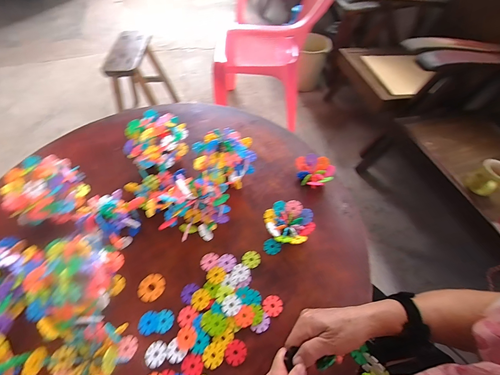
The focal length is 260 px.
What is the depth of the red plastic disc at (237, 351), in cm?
40.7
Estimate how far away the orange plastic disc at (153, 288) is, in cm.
46.6
